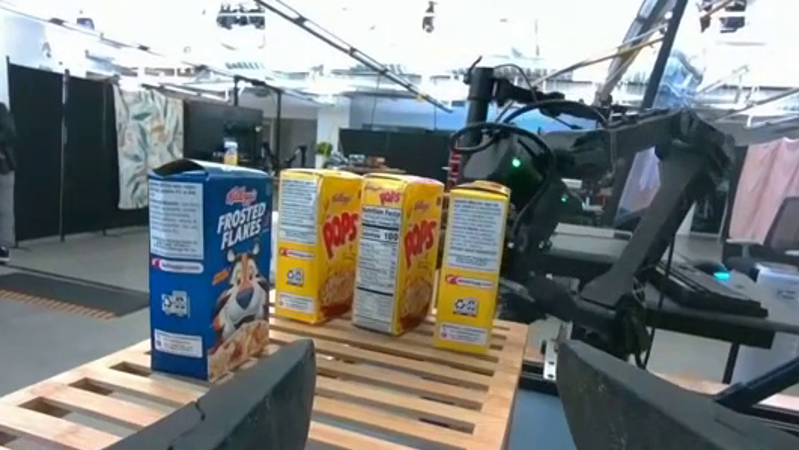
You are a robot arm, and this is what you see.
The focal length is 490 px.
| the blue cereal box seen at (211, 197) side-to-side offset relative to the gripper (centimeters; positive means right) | -11.0 |
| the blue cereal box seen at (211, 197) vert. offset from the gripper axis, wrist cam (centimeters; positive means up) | +0.5 |
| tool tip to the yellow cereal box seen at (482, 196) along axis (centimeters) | 24.1 |
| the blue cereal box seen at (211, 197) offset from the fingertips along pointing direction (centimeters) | 16.6 |
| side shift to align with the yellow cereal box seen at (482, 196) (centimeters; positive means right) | +5.0 |
